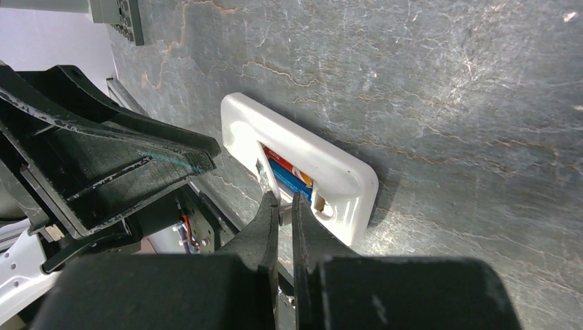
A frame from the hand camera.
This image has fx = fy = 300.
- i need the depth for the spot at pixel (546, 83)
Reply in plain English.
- From where the picture was taken, the spot at pixel (546, 83) is about 8.9 centimeters away.
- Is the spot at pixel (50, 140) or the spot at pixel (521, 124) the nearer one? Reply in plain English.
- Comparing how far the spot at pixel (50, 140) and the spot at pixel (521, 124) are from the camera, the nearer is the spot at pixel (521, 124).
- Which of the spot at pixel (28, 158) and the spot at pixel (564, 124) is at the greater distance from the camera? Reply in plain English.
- When the spot at pixel (28, 158) and the spot at pixel (564, 124) are compared by camera distance, the farther is the spot at pixel (28, 158).
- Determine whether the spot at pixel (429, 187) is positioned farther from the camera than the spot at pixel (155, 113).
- nope
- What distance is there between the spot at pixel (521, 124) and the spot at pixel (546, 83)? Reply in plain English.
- The distance from the spot at pixel (521, 124) to the spot at pixel (546, 83) is 1.4 centimeters.
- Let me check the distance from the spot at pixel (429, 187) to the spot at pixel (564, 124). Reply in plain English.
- Straight-line distance, the spot at pixel (429, 187) to the spot at pixel (564, 124): 5.1 centimeters.
